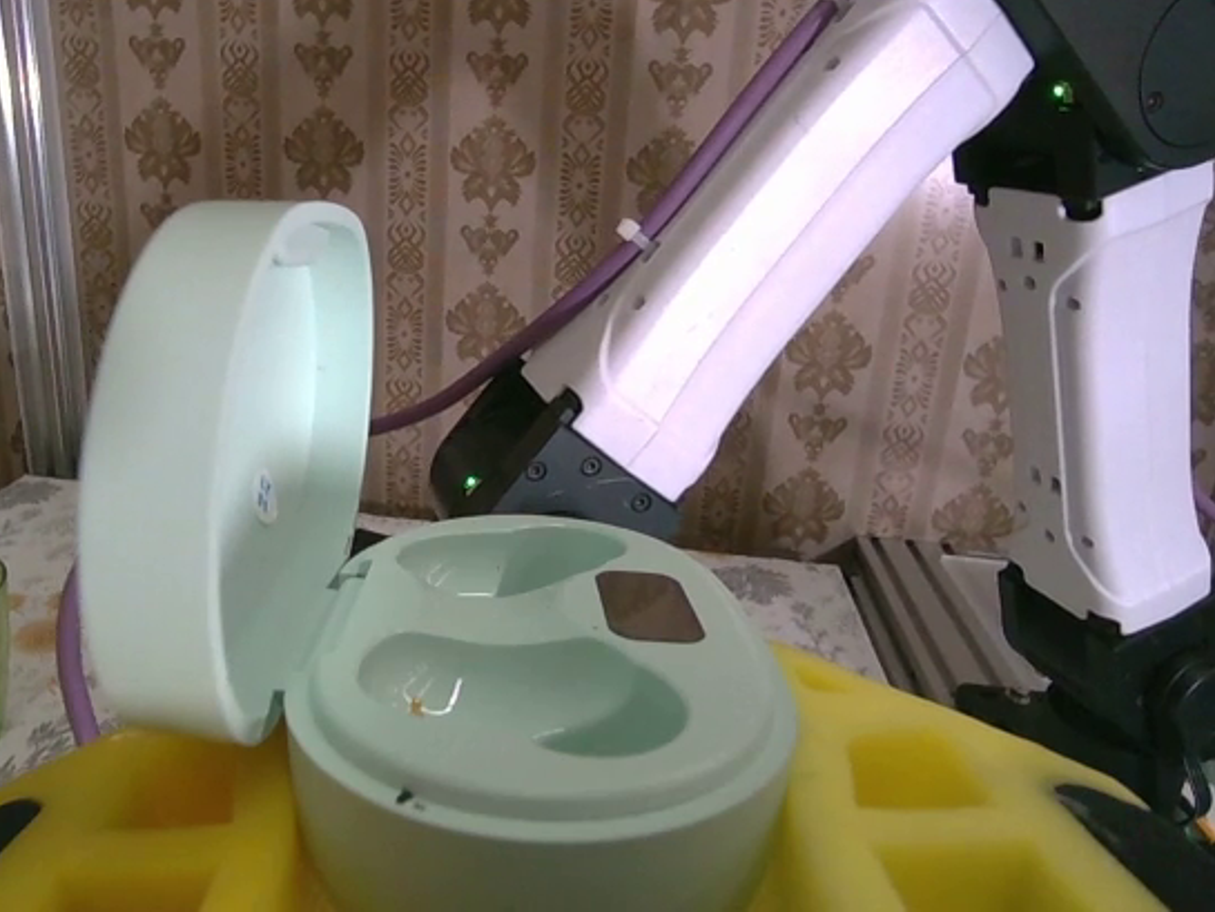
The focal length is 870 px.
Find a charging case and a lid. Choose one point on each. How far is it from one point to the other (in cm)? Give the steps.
Charging case: pixel (542, 716), depth ~ 7.5 cm
Lid: pixel (210, 460), depth ~ 6.8 cm
Gap across the image ~ 3.5 cm
Depth gap = 7.5 - 6.8 = 0.7 cm
Straight-line distance = sqrt(gap across the image**2 + depth gap**2) = sqrt(3.5**2 + 0.7**2) = 3.6 cm
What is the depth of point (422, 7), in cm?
67.3
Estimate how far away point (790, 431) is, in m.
0.72
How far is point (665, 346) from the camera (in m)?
0.27
